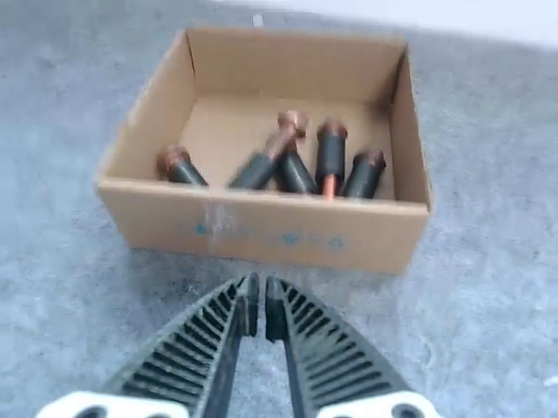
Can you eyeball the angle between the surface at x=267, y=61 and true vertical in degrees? 1 degree
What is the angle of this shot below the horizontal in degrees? 50 degrees
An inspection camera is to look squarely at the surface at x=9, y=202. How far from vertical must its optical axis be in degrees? 0 degrees
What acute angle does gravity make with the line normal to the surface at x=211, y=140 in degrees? 0 degrees
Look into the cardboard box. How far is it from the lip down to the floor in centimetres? 5.0cm
